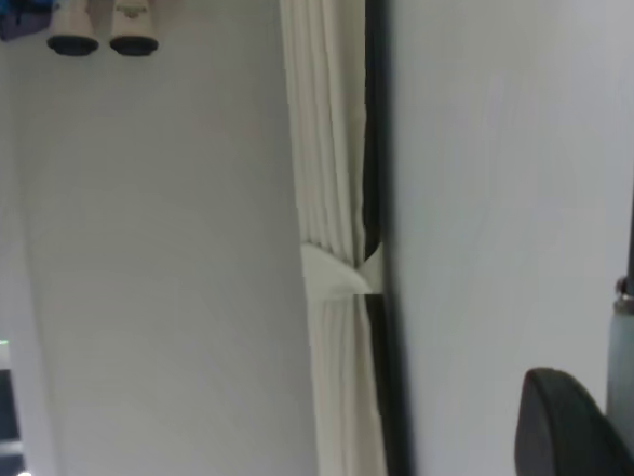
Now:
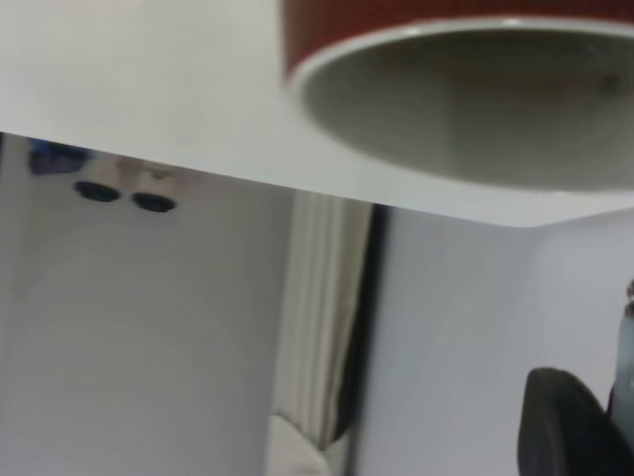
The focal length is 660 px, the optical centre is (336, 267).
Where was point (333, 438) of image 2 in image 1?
[366, 254]
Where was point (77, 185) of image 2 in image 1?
[50, 42]
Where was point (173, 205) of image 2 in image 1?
[155, 44]
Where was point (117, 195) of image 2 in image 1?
[94, 45]
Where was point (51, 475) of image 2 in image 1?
[104, 336]
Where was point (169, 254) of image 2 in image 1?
[163, 101]
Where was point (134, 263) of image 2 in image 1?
[130, 116]
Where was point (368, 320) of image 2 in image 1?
[383, 130]
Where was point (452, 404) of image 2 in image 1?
[480, 188]
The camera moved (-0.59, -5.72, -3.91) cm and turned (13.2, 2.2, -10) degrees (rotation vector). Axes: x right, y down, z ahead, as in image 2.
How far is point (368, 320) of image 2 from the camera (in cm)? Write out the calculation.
In image 1: (383, 130)
Lens distortion: small
Corrected for the turn = (383, 130) rotated by (-13.2, -2.2, 10) degrees = (366, 291)
Shift in y = 291 - 320 = -29 px
Pixels from centre = 291 - 267 = 24 px
Depth = (focal length * move down - pixels from centre * move ahead) / shift = (660 * (-5.72) - 24 * (-3.91)) / (-29) = (-3775.2 - (-93.84)) / (-29) = -3681.36 / (-29) = 126.9 cm
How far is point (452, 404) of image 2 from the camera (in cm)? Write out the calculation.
In image 1: (480, 188)
Lens distortion: small
Corrected for the turn = (480, 188) rotated by (-13.2, -2.2, 10) degrees = (452, 364)
Shift in y = 364 - 404 = -40 px
Pixels from centre = 364 - 267 = 97 px
Depth = (focal length * move down - pixels from centre * move ahead) / shift = (660 * (-5.72) - 97 * (-3.91)) / (-40) = (-3775.2 - (-379.27)) / (-40) = -3395.93 / (-40) = 84.9 cm
